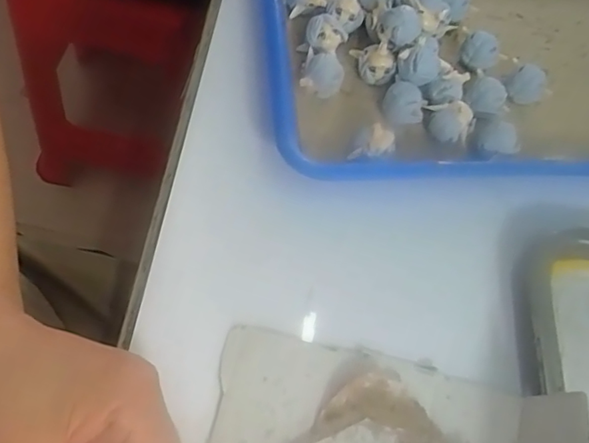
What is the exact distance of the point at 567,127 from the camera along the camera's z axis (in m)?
0.388

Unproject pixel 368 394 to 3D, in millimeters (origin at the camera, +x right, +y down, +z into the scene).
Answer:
(39, 91, 278)

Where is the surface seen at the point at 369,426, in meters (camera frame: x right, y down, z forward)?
(0.039, 0.106, 0.273)

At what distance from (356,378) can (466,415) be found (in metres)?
0.064

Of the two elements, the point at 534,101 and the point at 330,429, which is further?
the point at 534,101

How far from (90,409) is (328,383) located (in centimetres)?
12.8

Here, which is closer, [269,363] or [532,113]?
[269,363]

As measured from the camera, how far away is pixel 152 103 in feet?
3.127

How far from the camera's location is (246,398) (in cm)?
27.1

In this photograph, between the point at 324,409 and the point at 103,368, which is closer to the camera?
the point at 103,368

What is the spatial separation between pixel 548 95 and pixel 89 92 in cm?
80.9

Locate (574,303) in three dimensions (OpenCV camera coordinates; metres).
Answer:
(0.173, 0.050, 0.327)

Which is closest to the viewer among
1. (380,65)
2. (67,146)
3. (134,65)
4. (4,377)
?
(4,377)

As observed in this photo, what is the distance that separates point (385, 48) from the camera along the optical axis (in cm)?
35.4

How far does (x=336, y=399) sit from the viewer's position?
275 mm

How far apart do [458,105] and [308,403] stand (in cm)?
20.7

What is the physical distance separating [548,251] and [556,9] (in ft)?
0.820

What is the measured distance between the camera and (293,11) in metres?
0.375

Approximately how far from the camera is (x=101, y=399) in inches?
7.73

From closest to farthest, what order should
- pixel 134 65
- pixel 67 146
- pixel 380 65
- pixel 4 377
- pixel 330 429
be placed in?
pixel 4 377
pixel 330 429
pixel 380 65
pixel 134 65
pixel 67 146

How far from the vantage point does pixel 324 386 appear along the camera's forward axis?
280 mm

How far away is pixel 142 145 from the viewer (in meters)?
1.021

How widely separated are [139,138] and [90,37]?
203mm
